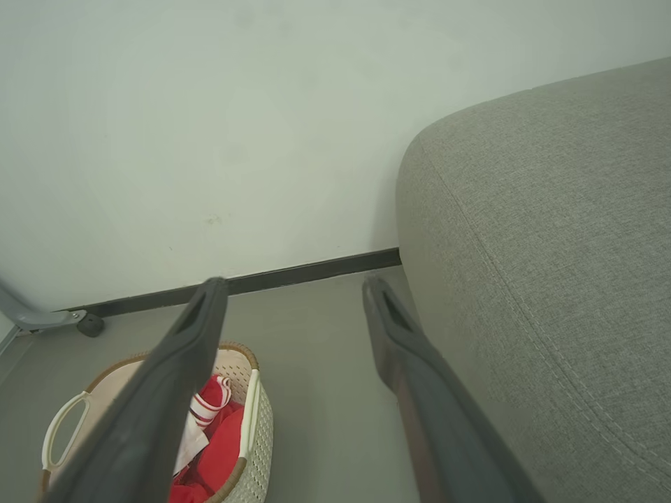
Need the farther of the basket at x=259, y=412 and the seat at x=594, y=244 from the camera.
basket
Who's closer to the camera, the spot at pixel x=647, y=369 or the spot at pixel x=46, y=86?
spot at pixel x=647, y=369
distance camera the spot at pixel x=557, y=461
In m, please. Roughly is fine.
0.19
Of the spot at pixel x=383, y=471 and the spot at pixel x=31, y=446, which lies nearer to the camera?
spot at pixel x=383, y=471
